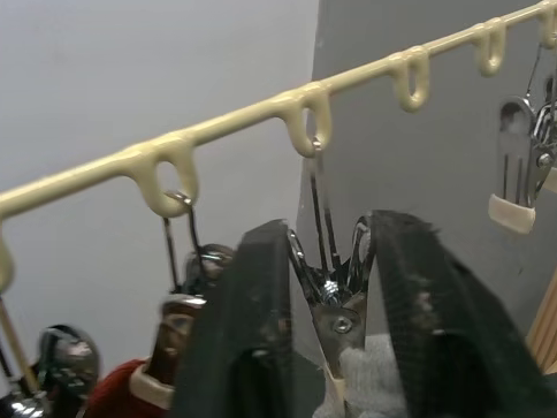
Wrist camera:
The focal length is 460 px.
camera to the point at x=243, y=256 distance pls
88 mm.

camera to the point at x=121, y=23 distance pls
738 mm.

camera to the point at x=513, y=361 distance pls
62 mm.

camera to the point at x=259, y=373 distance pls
67 mm.

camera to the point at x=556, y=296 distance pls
409 mm.

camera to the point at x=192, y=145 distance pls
106 mm.

